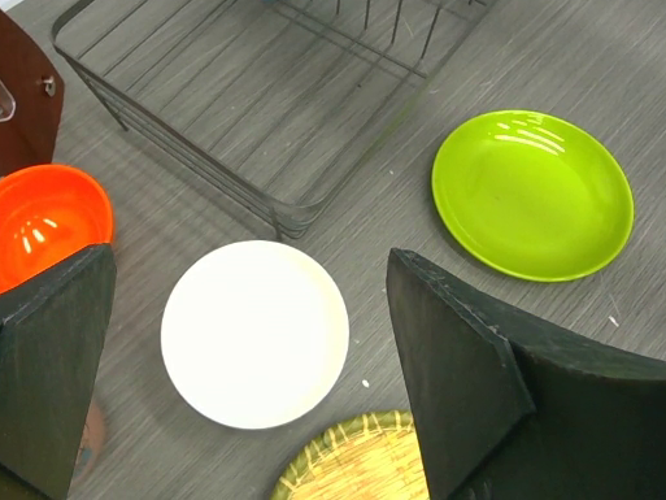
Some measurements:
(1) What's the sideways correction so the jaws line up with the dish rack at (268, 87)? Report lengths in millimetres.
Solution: 13 millimetres to the right
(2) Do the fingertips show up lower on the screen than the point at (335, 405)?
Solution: No
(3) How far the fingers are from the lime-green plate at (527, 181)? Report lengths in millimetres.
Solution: Approx. 380 millimetres
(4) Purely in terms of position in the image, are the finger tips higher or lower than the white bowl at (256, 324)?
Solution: Higher
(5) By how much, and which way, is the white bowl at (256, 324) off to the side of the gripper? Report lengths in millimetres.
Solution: 2 millimetres to the right
